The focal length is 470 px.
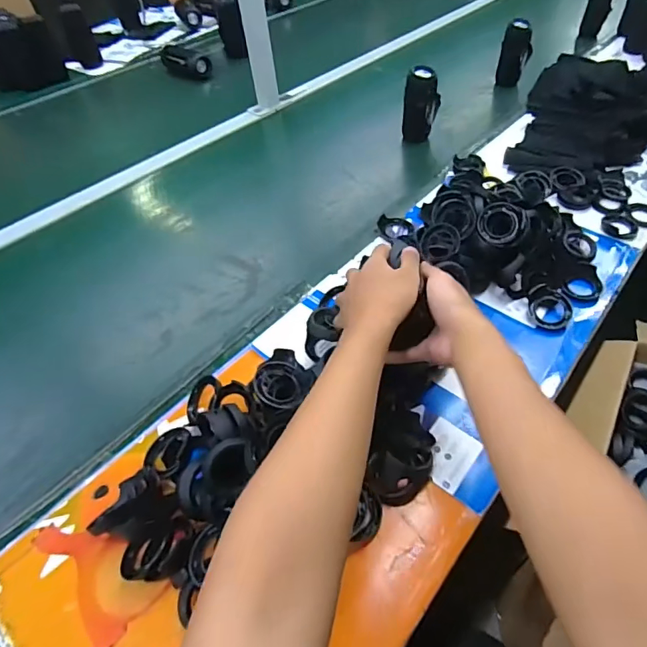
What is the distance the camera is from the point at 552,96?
3.207 ft

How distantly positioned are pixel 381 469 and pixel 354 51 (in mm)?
1950

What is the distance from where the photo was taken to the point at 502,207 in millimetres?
674

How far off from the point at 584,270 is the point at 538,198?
175mm

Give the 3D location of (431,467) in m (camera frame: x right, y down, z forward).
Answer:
(0.129, 0.167, 0.545)

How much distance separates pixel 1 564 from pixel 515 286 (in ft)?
2.363

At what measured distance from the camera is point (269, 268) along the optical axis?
80.4cm

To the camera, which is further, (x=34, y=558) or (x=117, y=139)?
(x=117, y=139)

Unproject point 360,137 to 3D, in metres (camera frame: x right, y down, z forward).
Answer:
(0.097, -0.479, 1.177)

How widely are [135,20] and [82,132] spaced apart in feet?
1.738

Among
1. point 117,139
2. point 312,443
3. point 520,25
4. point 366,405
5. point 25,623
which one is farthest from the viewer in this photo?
point 117,139

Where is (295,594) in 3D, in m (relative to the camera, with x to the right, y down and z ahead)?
(-0.015, 0.167, 0.301)

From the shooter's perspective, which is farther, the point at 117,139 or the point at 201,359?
the point at 117,139

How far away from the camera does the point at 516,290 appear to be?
70.1cm

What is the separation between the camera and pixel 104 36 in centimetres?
158.0

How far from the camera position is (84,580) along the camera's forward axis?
51.3 centimetres

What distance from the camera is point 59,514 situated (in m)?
0.562

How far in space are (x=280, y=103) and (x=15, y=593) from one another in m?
1.110

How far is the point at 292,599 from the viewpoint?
0.299m

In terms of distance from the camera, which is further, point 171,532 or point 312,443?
point 171,532

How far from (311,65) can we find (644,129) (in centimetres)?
137.1

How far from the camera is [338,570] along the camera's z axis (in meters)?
0.329

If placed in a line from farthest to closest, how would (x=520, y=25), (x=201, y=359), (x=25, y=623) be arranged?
1. (x=520, y=25)
2. (x=201, y=359)
3. (x=25, y=623)
